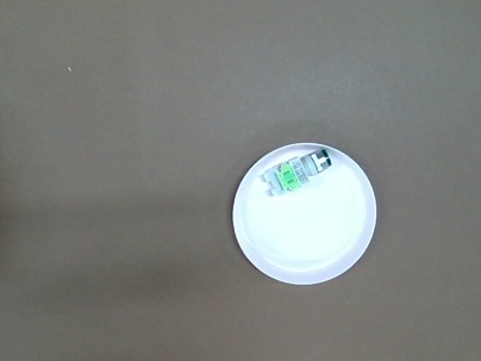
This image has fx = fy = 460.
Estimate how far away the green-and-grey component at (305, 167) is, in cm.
56.8
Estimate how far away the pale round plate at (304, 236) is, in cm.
58.9
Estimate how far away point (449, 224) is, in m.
0.61
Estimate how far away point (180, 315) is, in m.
0.63
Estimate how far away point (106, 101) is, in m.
0.59
